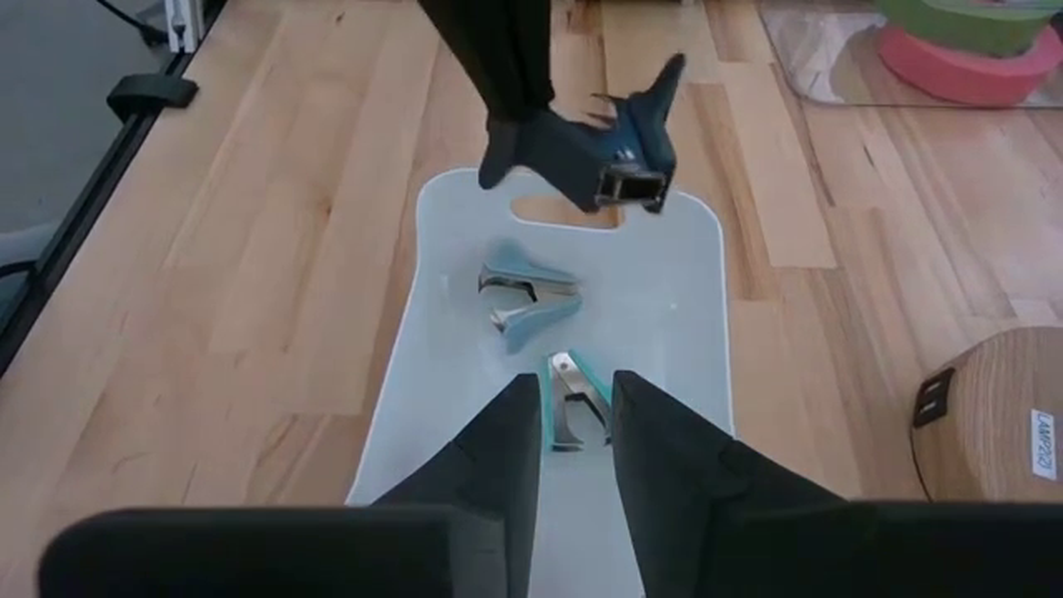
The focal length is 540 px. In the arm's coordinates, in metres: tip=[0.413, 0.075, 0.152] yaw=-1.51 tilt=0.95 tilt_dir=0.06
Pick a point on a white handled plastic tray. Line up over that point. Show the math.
White handled plastic tray: pixel (648, 326)
Going straight down, the gripper lands at: (550, 541)
Gap right in the picture ~ 0.056 m
Gap up in the picture ~ 0.110 m
Picture right, in the arm's axes = (cos(yaw), sin(yaw)) = (cos(-1.51), sin(-1.51)) = (0.061, -0.998)
Picture up, in the arm's axes = (-sin(yaw), cos(yaw)) = (0.998, 0.061)
Move = gap right * picture right + gap up * picture up = 0.056 * (0.061, -0.998) + 0.110 * (0.998, 0.061) = (0.113, -0.049) m
Goal = tip + move = (0.413, 0.075) + (0.113, -0.049) = (0.526, 0.026) m
Distance to move = sqrt(0.113**2 + (-0.049)**2) = 0.123 m
Lined up already (within 0.02 m)? 0.123 >= 0.02, so no
